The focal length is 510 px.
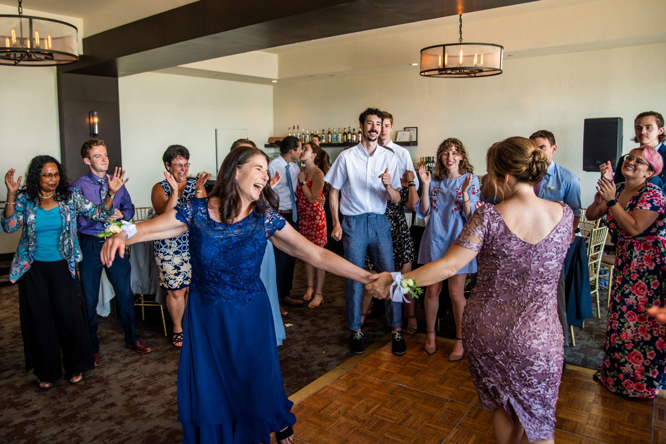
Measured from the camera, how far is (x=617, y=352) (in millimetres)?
3387

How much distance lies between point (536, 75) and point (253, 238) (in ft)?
24.2

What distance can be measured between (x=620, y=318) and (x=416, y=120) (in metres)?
6.81

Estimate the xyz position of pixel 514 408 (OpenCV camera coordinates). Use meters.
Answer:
(0.77, 0.79, 2.13)

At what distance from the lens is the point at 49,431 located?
10.2 ft

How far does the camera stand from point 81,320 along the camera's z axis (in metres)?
3.75

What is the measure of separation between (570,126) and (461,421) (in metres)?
6.42

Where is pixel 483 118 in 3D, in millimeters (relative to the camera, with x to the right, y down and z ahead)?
(2640, -1820, 8867)

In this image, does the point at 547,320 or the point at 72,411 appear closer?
the point at 547,320

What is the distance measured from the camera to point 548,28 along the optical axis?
7258mm

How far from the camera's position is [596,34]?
22.7ft

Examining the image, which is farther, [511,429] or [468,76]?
[468,76]

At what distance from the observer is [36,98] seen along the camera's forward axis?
25.4 feet

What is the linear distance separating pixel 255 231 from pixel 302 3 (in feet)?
9.11

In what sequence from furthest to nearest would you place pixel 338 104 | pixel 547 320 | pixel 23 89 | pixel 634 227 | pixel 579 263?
pixel 338 104, pixel 23 89, pixel 579 263, pixel 634 227, pixel 547 320

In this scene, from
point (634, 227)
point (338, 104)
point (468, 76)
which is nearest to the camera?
point (634, 227)

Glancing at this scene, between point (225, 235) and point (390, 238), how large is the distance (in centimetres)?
217

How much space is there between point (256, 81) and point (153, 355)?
8.01m

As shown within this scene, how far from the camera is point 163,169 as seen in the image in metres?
9.89

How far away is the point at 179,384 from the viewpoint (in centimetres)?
232

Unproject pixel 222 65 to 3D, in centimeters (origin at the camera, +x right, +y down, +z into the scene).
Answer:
(-207, -292, 945)

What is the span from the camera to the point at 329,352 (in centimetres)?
430

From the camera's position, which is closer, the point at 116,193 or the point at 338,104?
the point at 116,193
